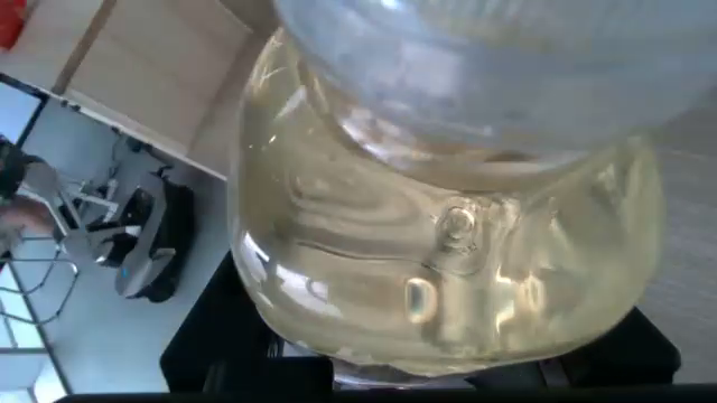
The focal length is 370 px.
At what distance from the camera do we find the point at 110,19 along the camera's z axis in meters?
0.636

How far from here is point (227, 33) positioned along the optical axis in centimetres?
78.9

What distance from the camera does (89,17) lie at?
0.611m

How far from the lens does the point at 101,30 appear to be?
631 mm

